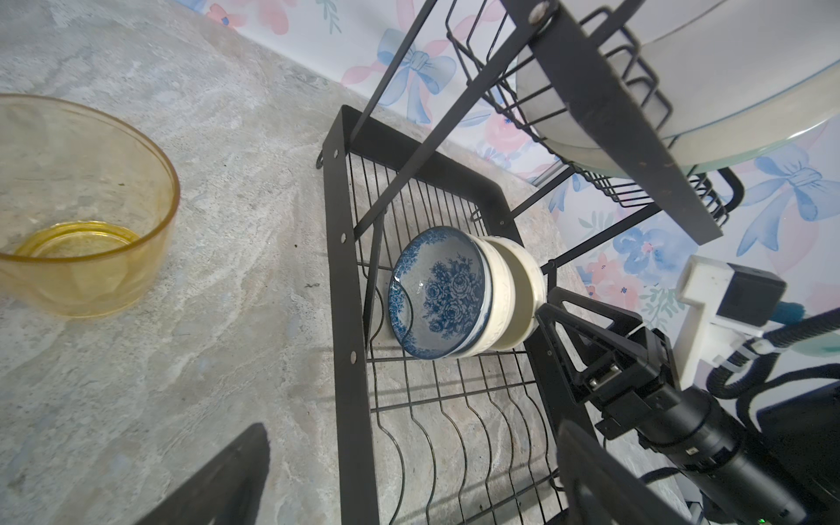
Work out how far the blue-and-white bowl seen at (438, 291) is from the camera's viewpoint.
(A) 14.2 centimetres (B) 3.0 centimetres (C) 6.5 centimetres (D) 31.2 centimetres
D
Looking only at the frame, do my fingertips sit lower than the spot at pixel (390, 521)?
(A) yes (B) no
B
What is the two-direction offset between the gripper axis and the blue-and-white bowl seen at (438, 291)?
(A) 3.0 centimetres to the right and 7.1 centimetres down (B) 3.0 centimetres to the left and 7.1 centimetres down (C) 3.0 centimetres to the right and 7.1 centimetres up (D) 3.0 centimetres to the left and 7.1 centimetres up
A
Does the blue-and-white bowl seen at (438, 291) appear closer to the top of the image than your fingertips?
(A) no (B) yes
B
